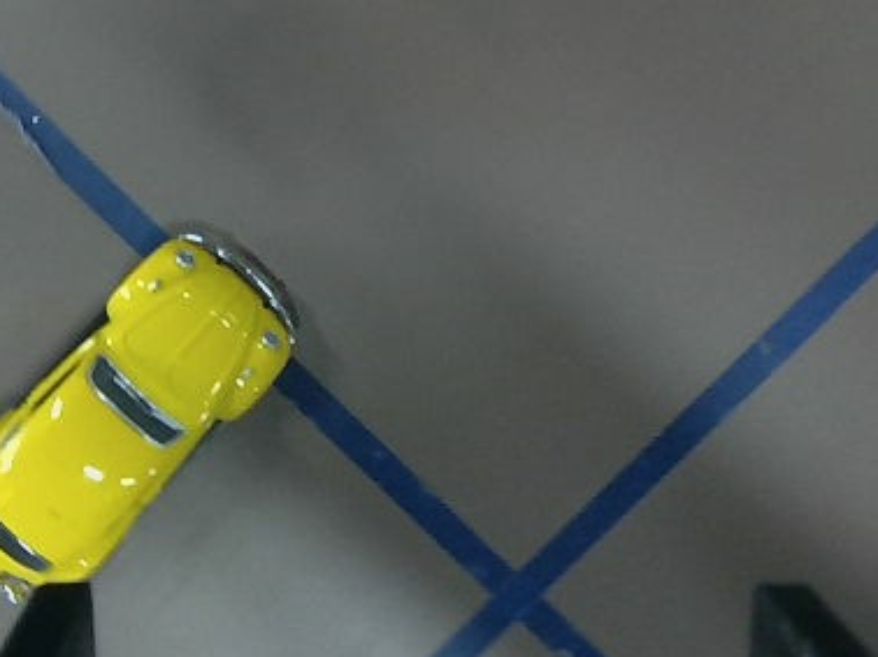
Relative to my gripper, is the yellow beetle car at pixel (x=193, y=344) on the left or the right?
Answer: Left
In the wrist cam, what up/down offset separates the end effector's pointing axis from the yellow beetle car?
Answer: 1 centimetre up
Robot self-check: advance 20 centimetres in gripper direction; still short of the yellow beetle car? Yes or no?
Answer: No
